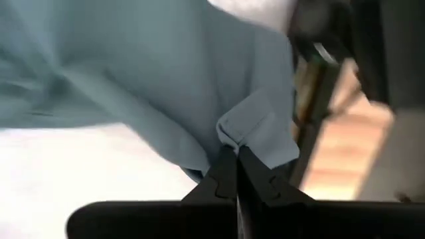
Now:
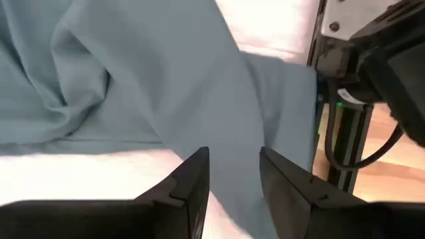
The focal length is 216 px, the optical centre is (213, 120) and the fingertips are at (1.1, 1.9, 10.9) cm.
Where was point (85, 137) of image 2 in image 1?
[59, 108]
